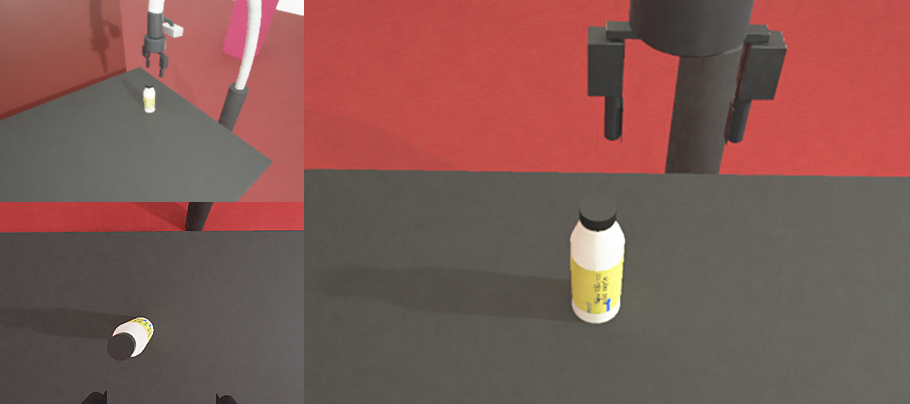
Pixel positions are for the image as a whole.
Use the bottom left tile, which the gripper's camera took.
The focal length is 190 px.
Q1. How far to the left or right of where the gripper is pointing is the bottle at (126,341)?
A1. 43mm to the left or so.

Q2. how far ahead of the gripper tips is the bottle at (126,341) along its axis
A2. 86mm more.

